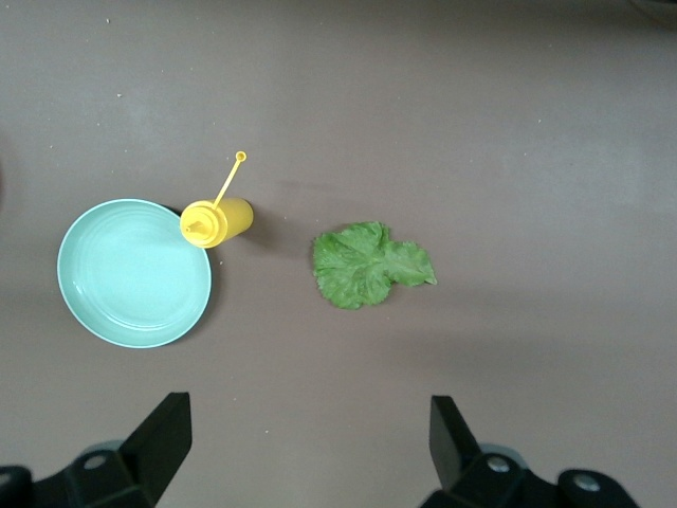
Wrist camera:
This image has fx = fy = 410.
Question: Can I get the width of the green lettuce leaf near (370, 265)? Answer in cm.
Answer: 15

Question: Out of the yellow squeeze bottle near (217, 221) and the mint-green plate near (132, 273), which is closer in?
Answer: yellow squeeze bottle

